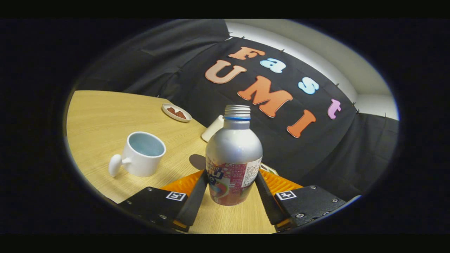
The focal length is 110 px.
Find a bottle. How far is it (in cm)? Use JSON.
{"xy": [233, 147], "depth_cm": 10.8}
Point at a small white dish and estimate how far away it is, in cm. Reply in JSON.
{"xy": [164, 106], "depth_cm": 62.5}
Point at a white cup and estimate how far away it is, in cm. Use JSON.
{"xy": [144, 150], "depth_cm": 20.1}
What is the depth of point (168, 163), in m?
0.272
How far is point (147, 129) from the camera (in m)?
0.331
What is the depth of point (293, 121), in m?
0.790
